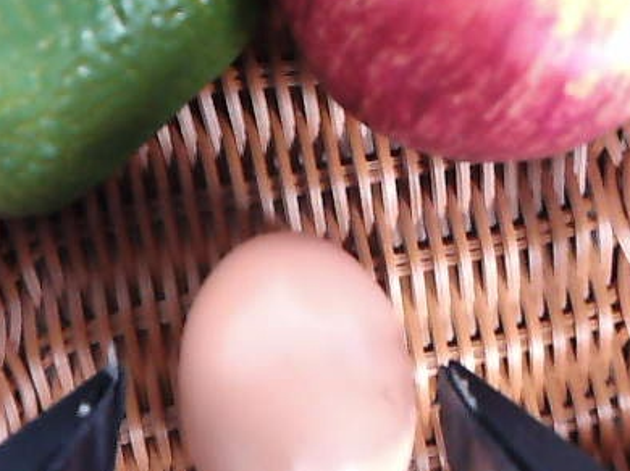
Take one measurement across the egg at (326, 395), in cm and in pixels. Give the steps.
Real size ~ 4.3 cm
Edge pixels: (178, 395), (414, 395)
Size in pixels = 414 - 178 = 236 px
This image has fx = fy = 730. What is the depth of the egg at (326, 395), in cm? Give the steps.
Depth = focal length * real size / size in pixels = 730 * 4.3 / 236 = 13.3 cm
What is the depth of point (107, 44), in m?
0.10
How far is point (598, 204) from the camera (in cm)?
15.7
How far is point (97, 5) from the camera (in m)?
0.10
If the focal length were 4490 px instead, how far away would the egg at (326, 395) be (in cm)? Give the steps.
Depth = focal length * real size / size in pixels = 4490 * 4.3 / 236 = 81.8 cm
